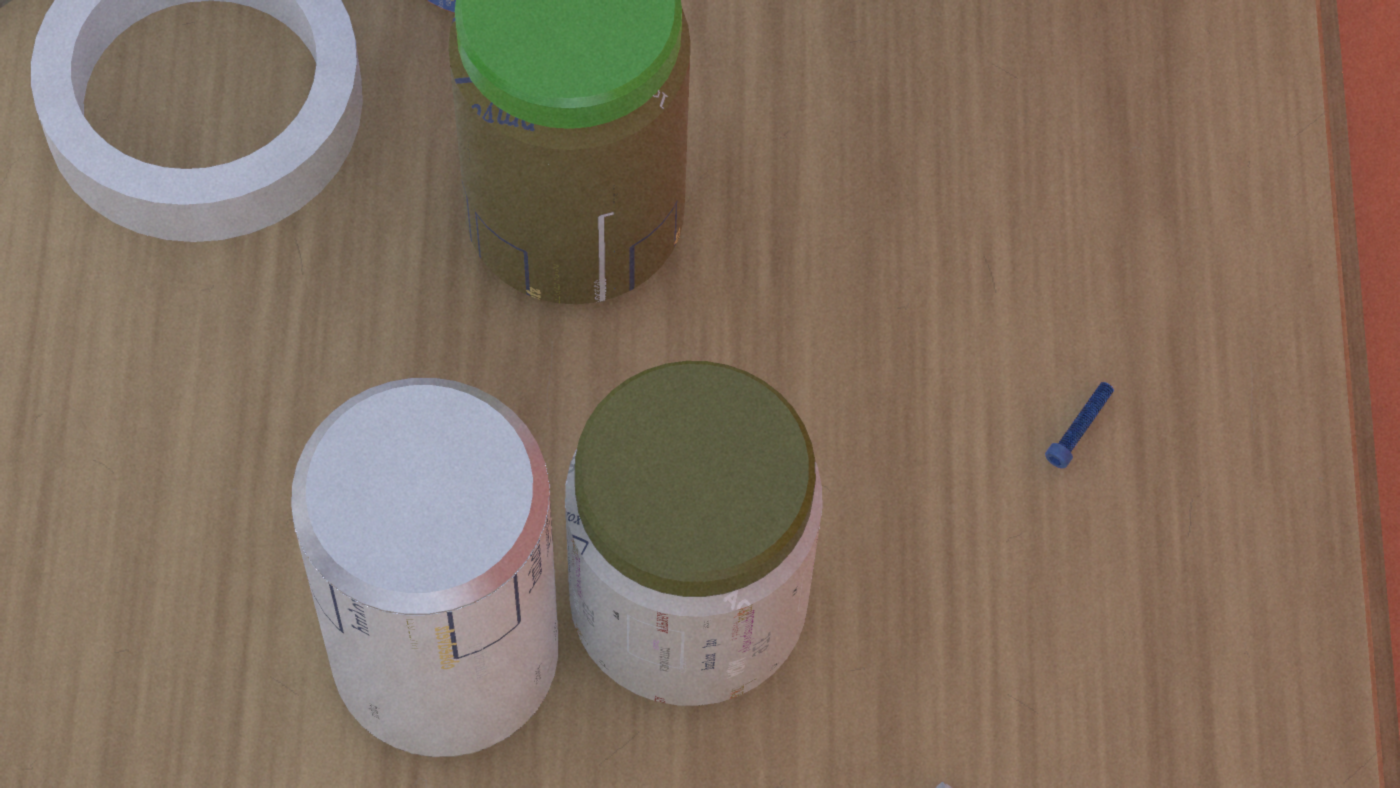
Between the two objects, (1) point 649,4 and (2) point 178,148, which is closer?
(1) point 649,4

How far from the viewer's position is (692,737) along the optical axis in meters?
0.869

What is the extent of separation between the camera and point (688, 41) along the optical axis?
2.790 ft

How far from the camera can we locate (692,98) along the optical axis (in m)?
0.960

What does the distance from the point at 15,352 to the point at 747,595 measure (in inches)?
10.14

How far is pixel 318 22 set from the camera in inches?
37.04

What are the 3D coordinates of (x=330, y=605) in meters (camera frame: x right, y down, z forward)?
(-0.096, 0.055, 0.779)

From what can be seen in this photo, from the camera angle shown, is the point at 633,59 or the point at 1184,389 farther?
the point at 1184,389

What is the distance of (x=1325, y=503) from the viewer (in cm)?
90.5

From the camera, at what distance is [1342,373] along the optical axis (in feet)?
3.029

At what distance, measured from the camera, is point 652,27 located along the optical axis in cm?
82.9

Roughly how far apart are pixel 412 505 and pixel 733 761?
5.96 inches

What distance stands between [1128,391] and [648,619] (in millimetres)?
192

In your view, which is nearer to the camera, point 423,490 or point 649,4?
point 423,490

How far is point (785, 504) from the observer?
794mm

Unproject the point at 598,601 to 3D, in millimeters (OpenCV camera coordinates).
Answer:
(-28, 57, 823)

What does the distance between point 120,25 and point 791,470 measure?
0.983ft
